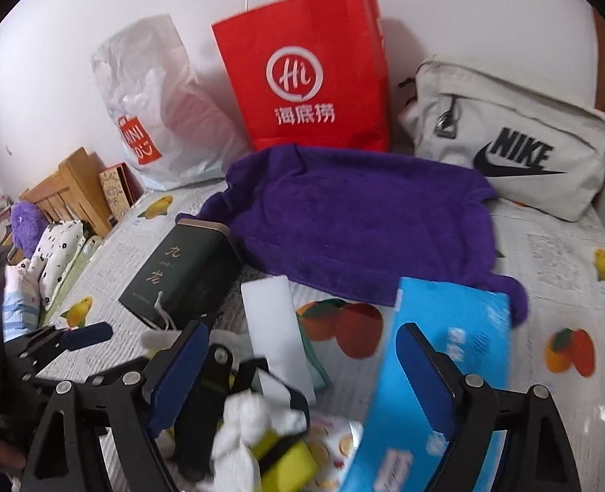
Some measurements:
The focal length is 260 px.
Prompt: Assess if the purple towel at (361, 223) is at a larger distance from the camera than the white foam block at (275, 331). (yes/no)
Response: Yes

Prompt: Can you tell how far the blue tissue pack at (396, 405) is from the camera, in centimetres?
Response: Maybe 12.1 centimetres.

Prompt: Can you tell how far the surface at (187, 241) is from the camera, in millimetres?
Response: It's 249 millimetres away.

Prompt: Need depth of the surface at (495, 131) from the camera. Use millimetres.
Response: Around 246 millimetres.

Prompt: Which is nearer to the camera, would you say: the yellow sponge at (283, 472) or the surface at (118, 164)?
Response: I'd say the yellow sponge at (283, 472).

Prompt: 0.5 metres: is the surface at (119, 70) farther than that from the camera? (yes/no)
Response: No

